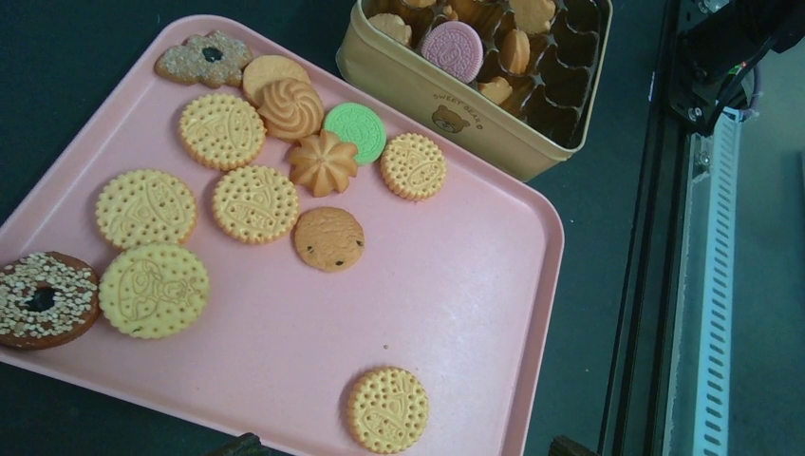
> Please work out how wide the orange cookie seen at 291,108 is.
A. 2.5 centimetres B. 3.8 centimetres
B.
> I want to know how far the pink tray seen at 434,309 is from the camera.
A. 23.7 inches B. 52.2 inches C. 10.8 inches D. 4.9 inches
C.
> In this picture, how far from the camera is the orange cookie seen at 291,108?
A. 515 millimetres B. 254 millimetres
B.
